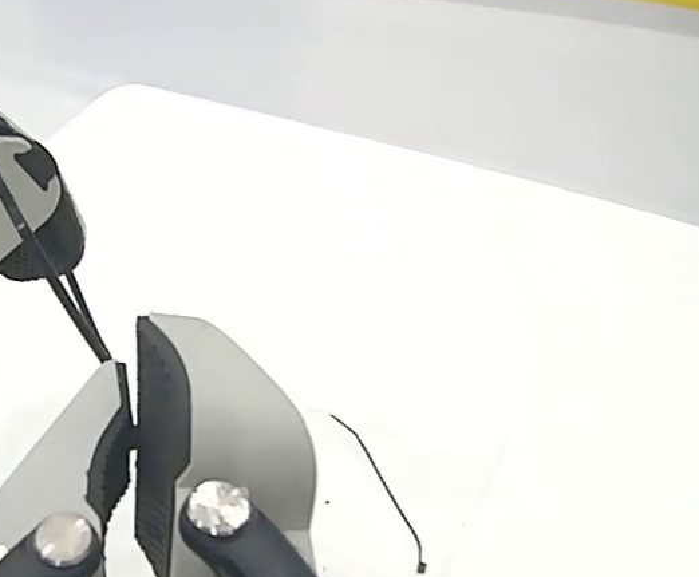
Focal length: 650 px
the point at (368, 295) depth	0.441 meters
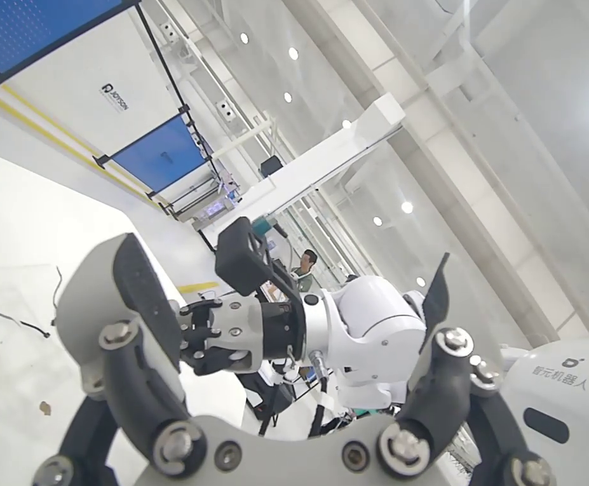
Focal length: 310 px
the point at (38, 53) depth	1.855 meters
